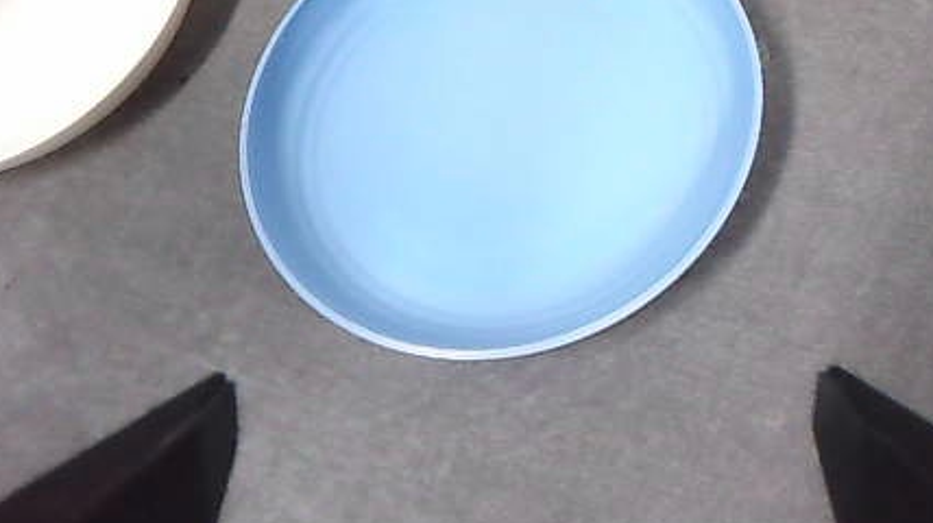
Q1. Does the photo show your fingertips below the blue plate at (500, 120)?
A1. yes

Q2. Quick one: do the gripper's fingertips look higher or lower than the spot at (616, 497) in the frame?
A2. higher

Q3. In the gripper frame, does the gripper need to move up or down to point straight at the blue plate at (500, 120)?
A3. down

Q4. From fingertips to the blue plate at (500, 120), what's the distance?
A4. 27.1 centimeters

